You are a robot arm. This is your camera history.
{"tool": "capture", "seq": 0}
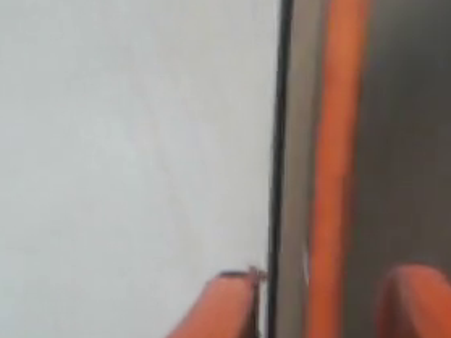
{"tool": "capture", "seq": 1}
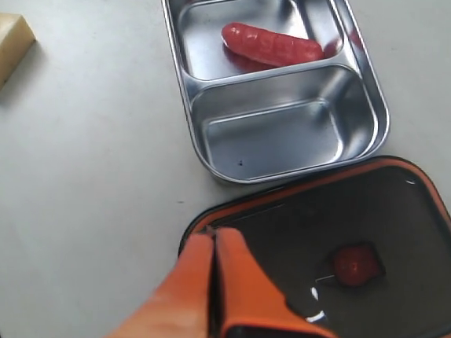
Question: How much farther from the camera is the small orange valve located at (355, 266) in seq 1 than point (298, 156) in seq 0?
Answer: 141 mm

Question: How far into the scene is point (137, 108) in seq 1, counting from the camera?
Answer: 359 mm

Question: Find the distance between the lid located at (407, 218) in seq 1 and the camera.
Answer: 337 mm

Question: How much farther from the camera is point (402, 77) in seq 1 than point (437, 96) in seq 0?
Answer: 206 mm

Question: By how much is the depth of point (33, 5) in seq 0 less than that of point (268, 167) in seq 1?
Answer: 165 mm

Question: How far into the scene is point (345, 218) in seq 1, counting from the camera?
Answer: 334 mm

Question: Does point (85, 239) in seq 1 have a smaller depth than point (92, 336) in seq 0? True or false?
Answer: False

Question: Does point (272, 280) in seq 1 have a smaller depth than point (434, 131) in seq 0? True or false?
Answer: False

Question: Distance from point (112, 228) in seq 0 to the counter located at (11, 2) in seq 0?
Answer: 55 mm

